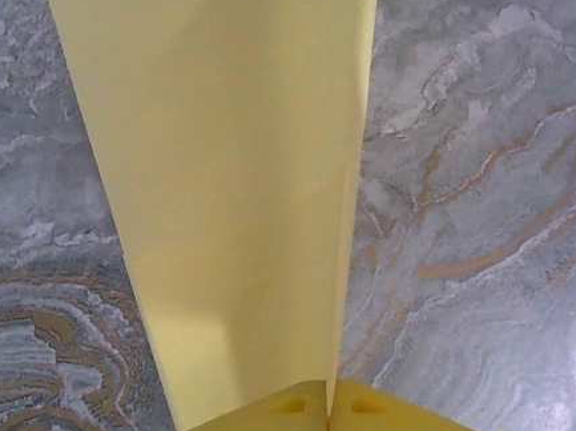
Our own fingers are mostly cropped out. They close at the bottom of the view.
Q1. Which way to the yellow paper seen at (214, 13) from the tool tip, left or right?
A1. Left

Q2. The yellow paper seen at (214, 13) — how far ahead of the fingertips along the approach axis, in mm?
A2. About 58 mm

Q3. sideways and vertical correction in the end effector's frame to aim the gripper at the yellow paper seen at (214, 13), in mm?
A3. 26 mm left, 62 mm up

